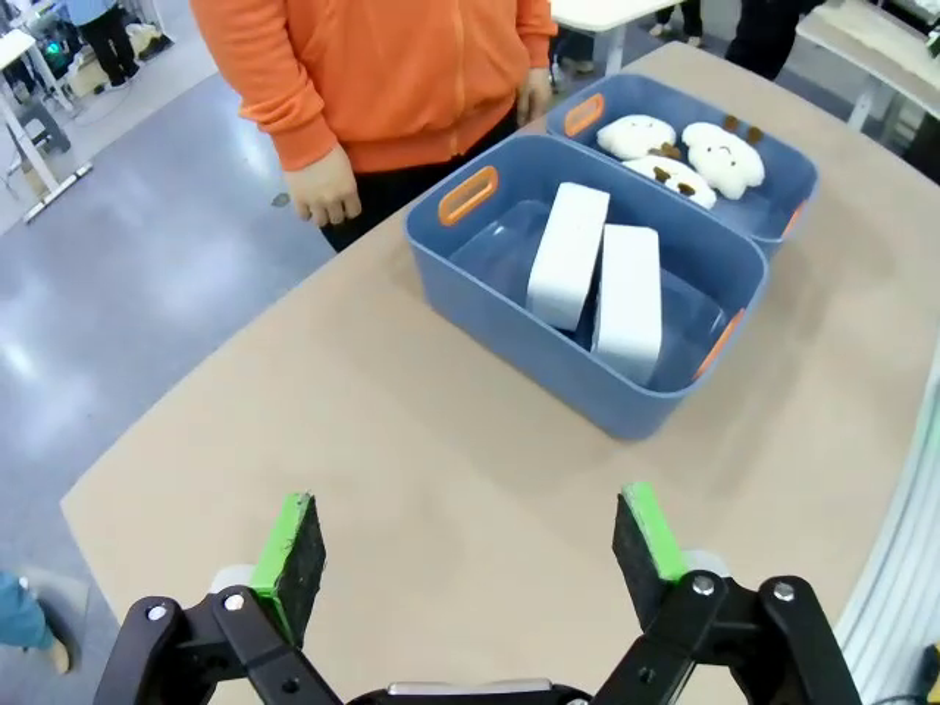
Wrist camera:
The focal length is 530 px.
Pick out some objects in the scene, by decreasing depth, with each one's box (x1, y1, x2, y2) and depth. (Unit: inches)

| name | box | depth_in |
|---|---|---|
| white plush toy | [598, 115, 677, 160] | 22.0 |
| blue plastic bin | [548, 73, 818, 257] | 21.8 |
| blue plastic bin | [407, 135, 767, 439] | 21.2 |
| white plush toy | [624, 154, 717, 209] | 20.6 |
| white plush toy | [682, 122, 765, 200] | 20.4 |
| white rectangular box | [527, 182, 610, 330] | 16.4 |
| white rectangular box | [592, 225, 662, 385] | 15.1 |

